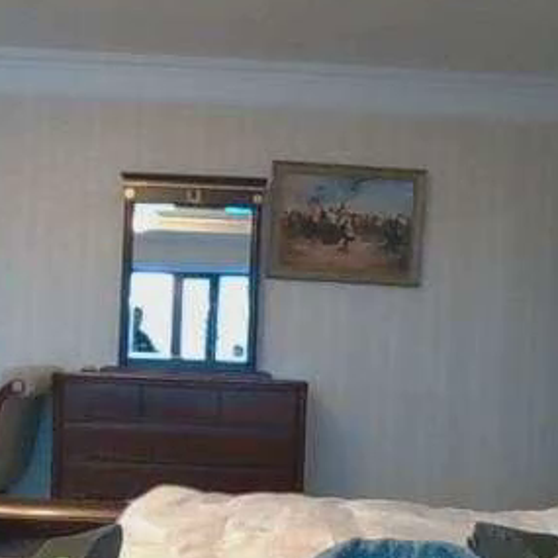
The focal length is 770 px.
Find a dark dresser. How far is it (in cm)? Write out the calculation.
Location: (132, 431)
Edges: (54, 434), (305, 440)
Size in pixels = √((305 - 54)² + (440 - 434)²) = 251 px
Physical size ≈ 112.8 cm
Distance from the camera = focal length · physical size / size in pixels = 770 · 112.8 / 251 = 346.0 cm
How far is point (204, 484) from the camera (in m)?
3.48
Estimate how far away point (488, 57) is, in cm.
377.1
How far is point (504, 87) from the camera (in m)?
4.01
